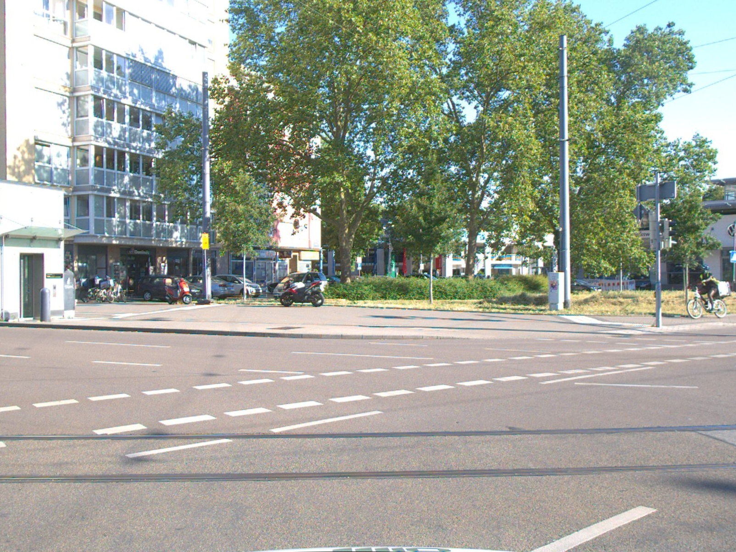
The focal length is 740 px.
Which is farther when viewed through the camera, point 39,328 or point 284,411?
point 39,328

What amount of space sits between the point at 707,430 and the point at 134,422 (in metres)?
5.68

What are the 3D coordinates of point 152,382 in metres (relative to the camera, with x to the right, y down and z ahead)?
(-2.96, 1.40, 10.13)

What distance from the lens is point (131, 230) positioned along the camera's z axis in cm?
4506

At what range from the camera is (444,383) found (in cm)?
996

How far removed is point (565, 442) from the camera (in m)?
6.67

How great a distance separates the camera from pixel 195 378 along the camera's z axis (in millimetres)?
10533

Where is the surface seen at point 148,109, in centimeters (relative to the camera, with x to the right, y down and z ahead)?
(-1378, -997, 4636)

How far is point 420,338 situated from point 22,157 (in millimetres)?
29420

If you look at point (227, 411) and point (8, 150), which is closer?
point (227, 411)

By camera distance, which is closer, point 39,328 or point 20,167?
point 39,328

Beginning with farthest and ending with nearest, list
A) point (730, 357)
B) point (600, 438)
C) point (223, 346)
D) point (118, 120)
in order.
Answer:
1. point (118, 120)
2. point (223, 346)
3. point (730, 357)
4. point (600, 438)

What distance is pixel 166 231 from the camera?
4805 cm

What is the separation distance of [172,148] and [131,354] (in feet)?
96.8

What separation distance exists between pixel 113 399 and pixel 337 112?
1383 inches

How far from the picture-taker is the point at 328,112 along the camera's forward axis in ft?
132

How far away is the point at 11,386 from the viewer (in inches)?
395

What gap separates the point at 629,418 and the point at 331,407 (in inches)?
124

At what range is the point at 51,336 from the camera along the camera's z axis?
1823cm

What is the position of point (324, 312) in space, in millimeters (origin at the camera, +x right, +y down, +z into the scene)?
(-1558, 1231, 26598)

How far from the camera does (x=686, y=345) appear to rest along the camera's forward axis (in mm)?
15096

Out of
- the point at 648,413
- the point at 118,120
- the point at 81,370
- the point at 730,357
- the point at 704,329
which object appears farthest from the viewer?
the point at 118,120

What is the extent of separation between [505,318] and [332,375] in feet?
47.5
